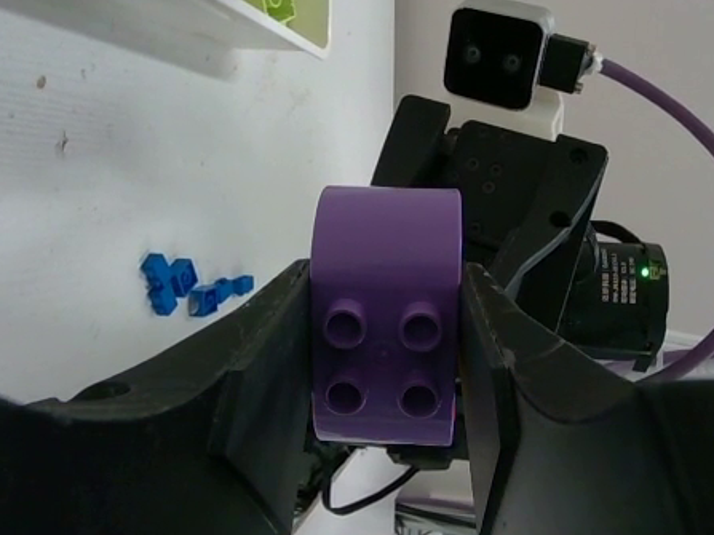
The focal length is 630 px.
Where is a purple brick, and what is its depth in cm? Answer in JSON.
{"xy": [384, 243], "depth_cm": 13.2}
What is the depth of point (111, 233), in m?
0.29
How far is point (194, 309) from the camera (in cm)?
36.2
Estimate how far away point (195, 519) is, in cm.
6.5
